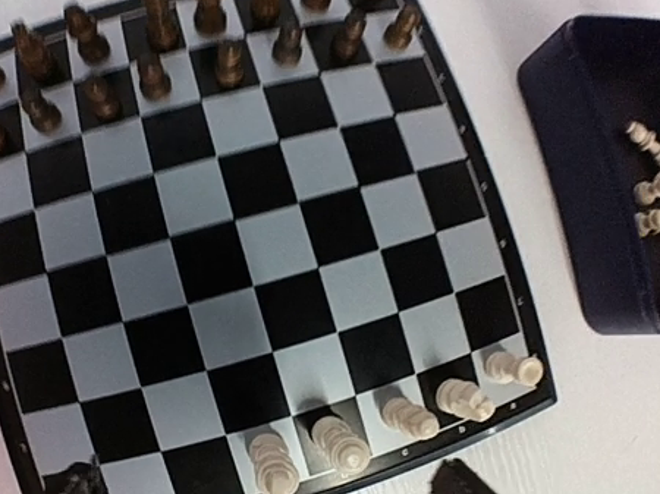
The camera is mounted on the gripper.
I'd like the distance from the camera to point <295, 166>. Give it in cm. 24.1 cm
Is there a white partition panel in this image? No
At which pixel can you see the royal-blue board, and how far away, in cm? Not in the image
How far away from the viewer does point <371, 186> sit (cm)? 24.7 cm
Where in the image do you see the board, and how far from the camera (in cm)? <238, 260>, 22.9 cm
